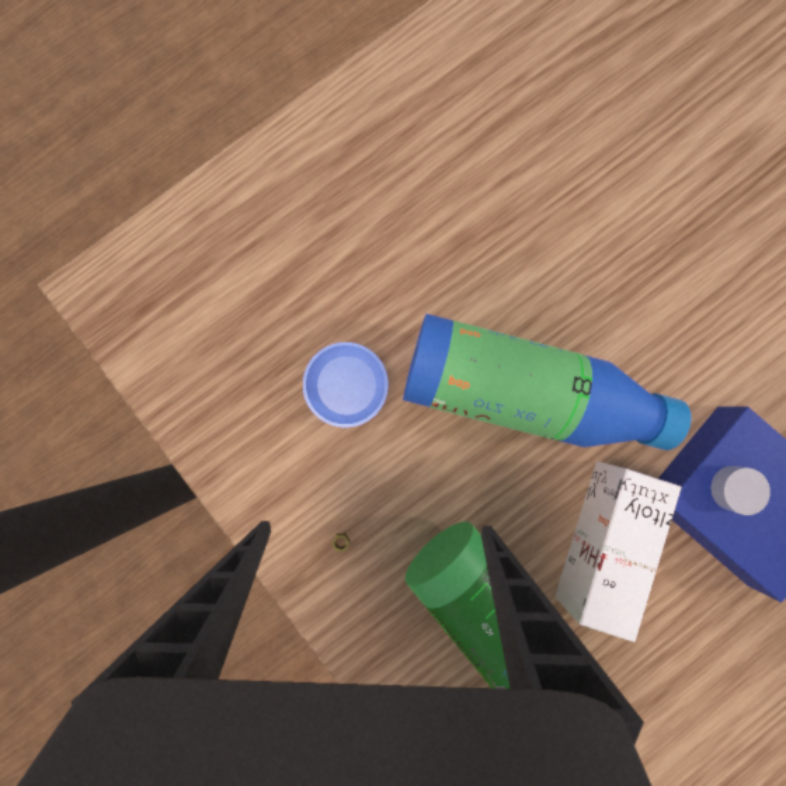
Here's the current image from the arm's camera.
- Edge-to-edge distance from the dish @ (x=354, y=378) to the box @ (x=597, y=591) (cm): 13.7
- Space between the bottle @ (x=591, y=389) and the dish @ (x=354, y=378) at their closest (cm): 1.0
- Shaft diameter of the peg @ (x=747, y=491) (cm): 2.6
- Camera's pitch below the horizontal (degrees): 88
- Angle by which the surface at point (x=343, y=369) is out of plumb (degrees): 90
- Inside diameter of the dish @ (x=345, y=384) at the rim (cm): 4.7
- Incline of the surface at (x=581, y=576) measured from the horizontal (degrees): 90
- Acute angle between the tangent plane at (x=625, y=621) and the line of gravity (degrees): 90
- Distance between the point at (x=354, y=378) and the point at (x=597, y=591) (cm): 18.0
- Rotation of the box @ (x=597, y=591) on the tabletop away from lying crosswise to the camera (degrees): 72
